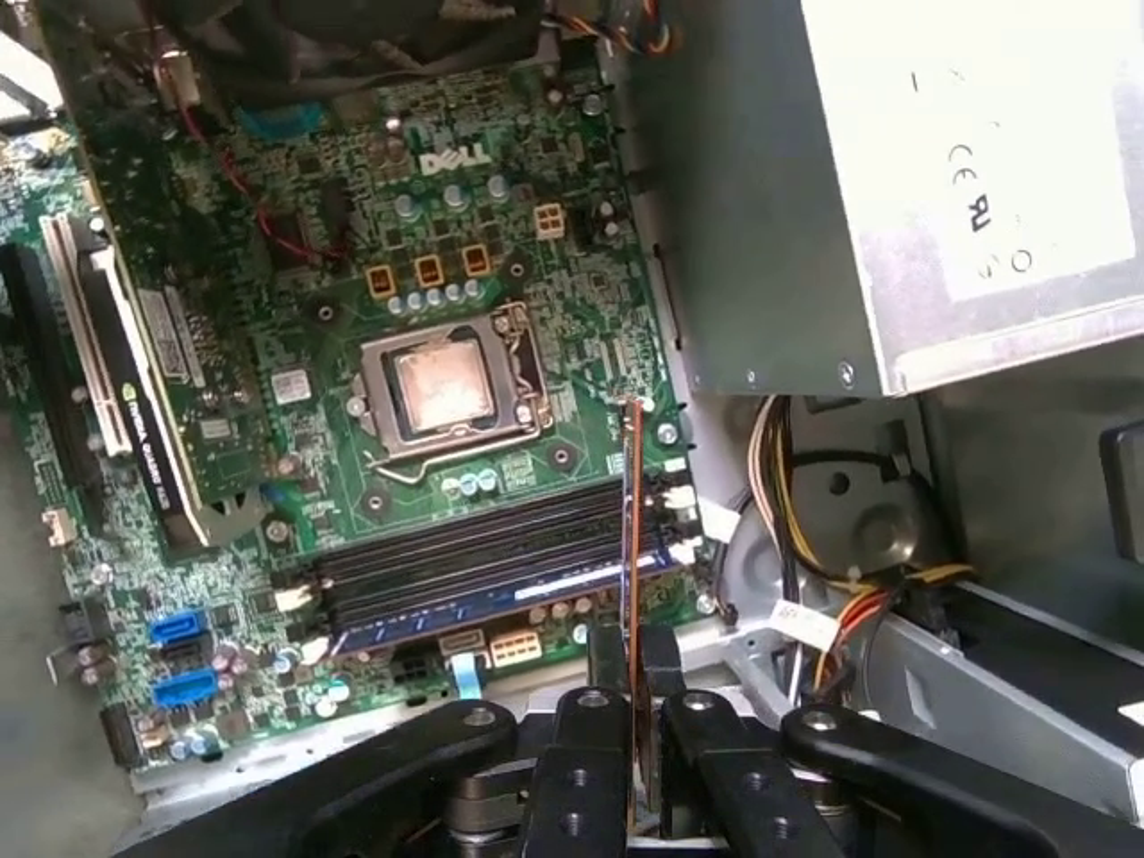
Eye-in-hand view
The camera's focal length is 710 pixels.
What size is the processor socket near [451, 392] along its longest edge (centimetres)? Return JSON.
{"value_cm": 7.2}
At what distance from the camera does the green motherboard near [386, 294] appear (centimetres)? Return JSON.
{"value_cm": 26.4}
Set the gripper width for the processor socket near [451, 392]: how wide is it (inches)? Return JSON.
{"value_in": 2.0}
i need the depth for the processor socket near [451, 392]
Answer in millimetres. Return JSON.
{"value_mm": 270}
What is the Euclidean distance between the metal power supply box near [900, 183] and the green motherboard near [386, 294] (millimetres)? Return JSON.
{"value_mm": 183}
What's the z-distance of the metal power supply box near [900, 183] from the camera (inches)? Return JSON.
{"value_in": 5.6}
